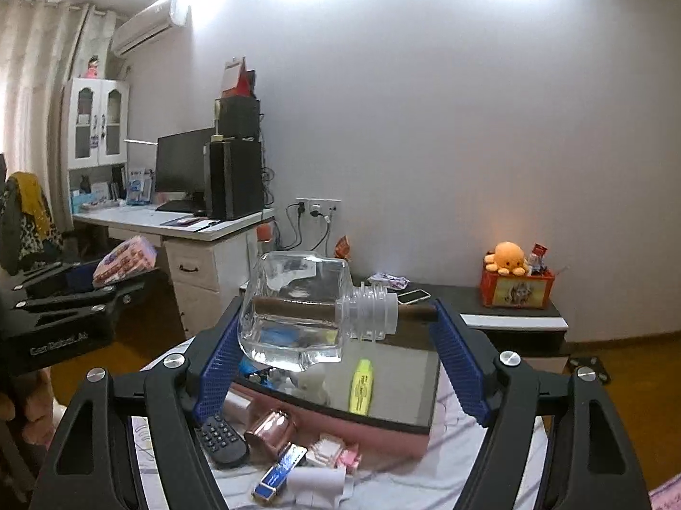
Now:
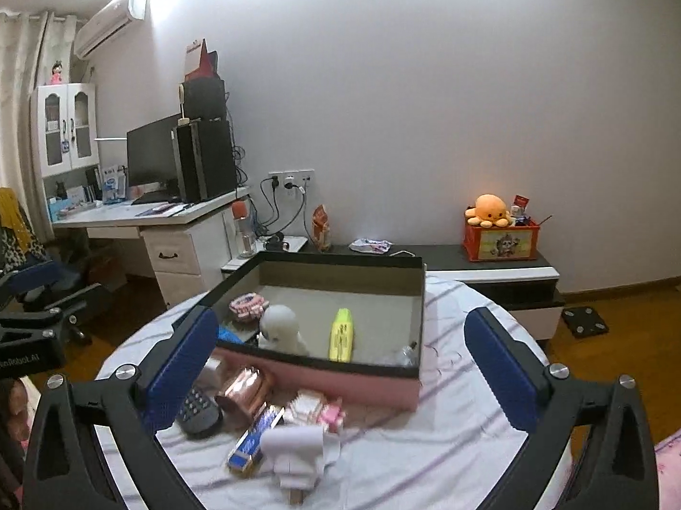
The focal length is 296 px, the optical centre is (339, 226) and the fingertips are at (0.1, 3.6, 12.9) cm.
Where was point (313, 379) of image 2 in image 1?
[335, 426]
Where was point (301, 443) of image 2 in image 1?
[324, 483]
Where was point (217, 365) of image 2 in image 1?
[247, 404]
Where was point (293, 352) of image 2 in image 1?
[317, 401]
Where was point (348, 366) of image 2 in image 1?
[366, 419]
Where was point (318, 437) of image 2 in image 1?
[340, 480]
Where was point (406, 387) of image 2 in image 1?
[416, 440]
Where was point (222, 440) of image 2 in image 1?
[248, 471]
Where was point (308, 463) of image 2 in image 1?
[328, 500]
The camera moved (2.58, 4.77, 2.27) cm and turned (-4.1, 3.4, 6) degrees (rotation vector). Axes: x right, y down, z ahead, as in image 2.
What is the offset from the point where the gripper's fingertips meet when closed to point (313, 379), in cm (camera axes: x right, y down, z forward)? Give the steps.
Same point in image 1: (335, 426)
Lens distortion: too large to triangulate
Depth ≈ 24.6 cm
Right of the camera ≈ -2.4 cm
Down from the camera ≈ 14.2 cm
From the fingertips = (right, down, depth) − fingertips = (-2.4, 14.2, 24.6) − (0.1, 3.6, 12.9) = (-2.5, 10.6, 11.7) cm
Between the fingers? no
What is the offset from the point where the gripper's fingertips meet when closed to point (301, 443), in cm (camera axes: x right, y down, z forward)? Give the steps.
Same point in image 1: (324, 483)
Lens distortion: too large to triangulate
Depth ≈ 16.4 cm
Right of the camera ≈ -2.7 cm
Down from the camera ≈ 15.3 cm
From the fingertips = (right, down, depth) − fingertips = (-2.7, 15.3, 16.4) − (0.1, 3.6, 12.9) = (-2.8, 11.7, 3.5) cm
Between the fingers? no
